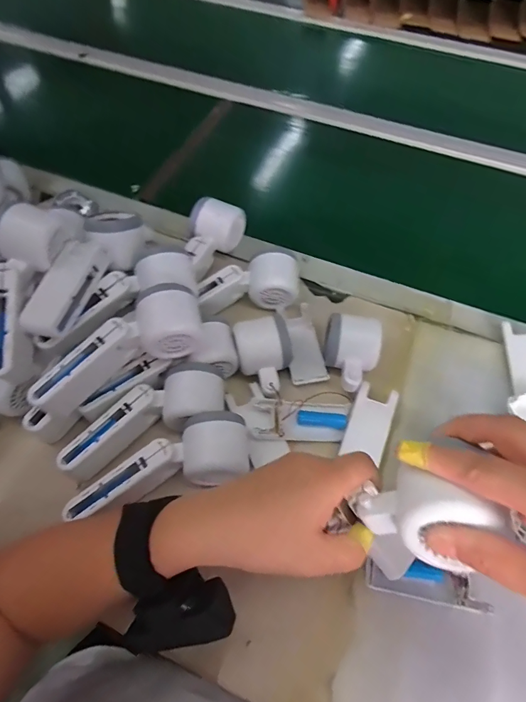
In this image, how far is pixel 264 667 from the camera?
319mm

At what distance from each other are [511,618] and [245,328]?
13.27 inches

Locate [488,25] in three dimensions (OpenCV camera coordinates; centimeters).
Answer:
(45.2, -65.3, 81.0)

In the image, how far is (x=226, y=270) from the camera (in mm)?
456

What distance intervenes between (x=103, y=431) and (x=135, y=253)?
188 mm

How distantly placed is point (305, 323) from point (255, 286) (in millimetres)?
72

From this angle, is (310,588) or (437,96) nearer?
(310,588)

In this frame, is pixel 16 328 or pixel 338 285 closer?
pixel 16 328

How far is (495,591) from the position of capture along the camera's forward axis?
0.341 meters

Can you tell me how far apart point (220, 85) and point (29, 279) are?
2.157 metres

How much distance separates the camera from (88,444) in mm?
358

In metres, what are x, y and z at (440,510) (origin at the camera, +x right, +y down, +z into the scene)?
(0.094, 0.085, 0.214)

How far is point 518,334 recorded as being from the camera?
0.445 metres

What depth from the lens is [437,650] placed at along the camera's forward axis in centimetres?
32.4

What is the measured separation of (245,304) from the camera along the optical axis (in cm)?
48.6

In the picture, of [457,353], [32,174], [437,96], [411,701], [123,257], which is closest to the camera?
[411,701]

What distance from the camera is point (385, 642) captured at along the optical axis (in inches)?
12.84

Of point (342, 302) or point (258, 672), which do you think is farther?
point (342, 302)

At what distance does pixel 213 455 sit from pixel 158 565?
4.33 inches

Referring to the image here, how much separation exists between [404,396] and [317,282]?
0.579ft

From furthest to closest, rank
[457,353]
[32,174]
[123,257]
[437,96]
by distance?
[437,96], [32,174], [457,353], [123,257]

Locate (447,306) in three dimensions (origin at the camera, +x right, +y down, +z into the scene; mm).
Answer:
(221, -53, 483)

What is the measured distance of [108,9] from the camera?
1517 millimetres
